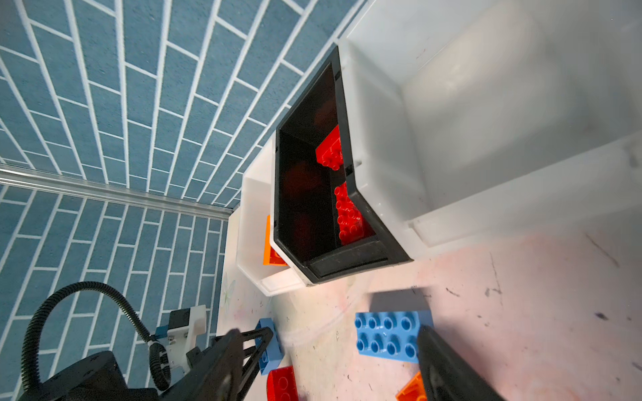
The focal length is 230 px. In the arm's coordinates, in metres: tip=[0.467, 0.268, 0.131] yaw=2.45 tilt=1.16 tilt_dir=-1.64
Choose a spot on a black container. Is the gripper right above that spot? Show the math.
Black container: at (306, 226)
Where the gripper would land: (457, 324)
Error right in the image ≈ -0.123 m
Error up in the image ≈ 0.088 m
Image right, in the arm's axes = (cos(yaw), sin(yaw)) = (cos(2.45), sin(2.45)) = (-0.770, 0.638)
Image up, in the arm's axes = (-sin(yaw), cos(yaw)) = (-0.638, -0.770)
Move = error right * image right + error up * image up = -0.123 * (-0.770, 0.638) + 0.088 * (-0.638, -0.770) = (0.039, -0.146) m
Goal = tip + move = (0.467, 0.268) + (0.039, -0.146) = (0.506, 0.122) m
Length of the move = sqrt(0.039^2 + (-0.146)^2) = 0.151 m
Lined up (within 0.02 m)? 0.151 >= 0.02, so no
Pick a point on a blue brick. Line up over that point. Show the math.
Blue brick: at (386, 330)
Where the gripper would land: (457, 324)
Error right in the image ≈ -0.045 m
Error up in the image ≈ -0.006 m
Image right, in the arm's axes = (cos(yaw), sin(yaw)) = (cos(2.45), sin(2.45)) = (-0.770, 0.638)
Image up, in the arm's axes = (-sin(yaw), cos(yaw)) = (-0.638, -0.770)
Move = error right * image right + error up * image up = -0.045 * (-0.770, 0.638) + (-0.006) * (-0.638, -0.770) = (0.038, -0.024) m
Goal = tip + move = (0.467, 0.268) + (0.038, -0.024) = (0.505, 0.244) m
Length of the move = sqrt(0.038^2 + (-0.024)^2) = 0.045 m
Lined up before the move (within 0.02 m)? 0.045 >= 0.02, so no
